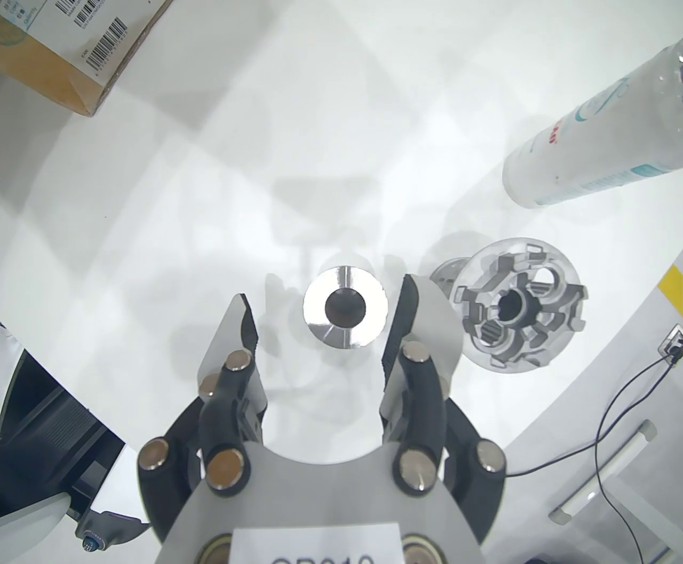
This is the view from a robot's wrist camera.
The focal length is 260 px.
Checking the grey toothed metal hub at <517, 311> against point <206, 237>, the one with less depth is the grey toothed metal hub at <517, 311>.
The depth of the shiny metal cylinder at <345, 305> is 12 cm.
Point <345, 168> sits 16 cm from the camera.
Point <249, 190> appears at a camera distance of 16 cm.
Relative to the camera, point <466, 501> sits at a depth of 6 cm.
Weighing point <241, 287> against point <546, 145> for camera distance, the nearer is point <546, 145>.
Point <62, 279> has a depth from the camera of 18 cm.
